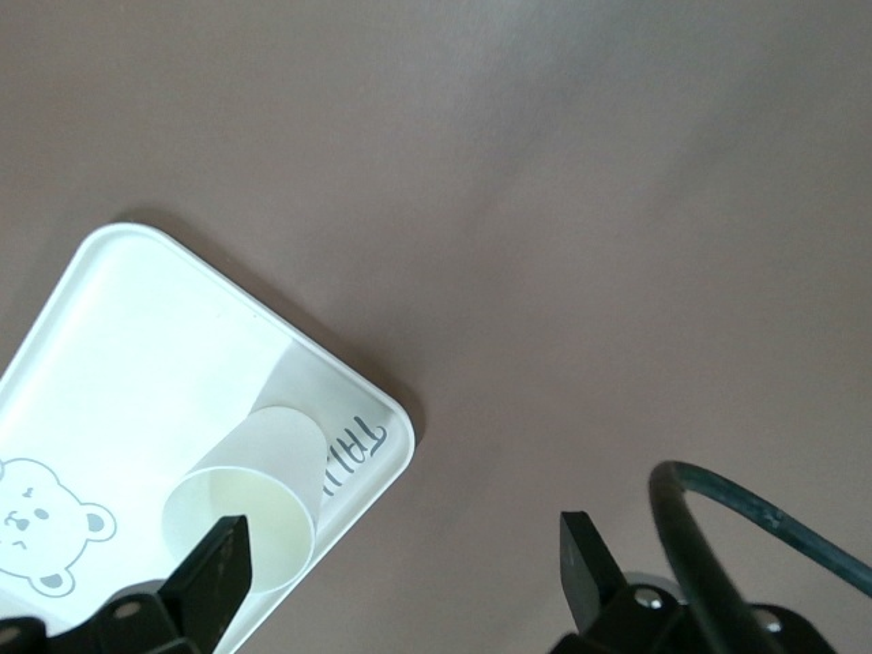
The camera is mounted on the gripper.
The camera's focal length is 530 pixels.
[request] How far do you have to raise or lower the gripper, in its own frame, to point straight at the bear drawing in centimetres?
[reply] 9.7 down
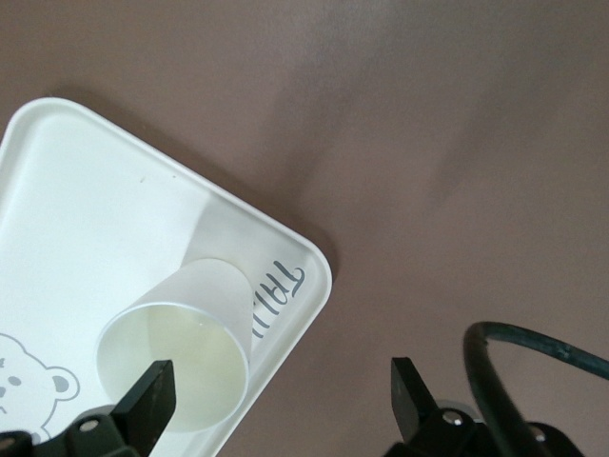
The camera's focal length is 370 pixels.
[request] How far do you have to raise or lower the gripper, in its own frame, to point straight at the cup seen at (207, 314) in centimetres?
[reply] 2.0 up
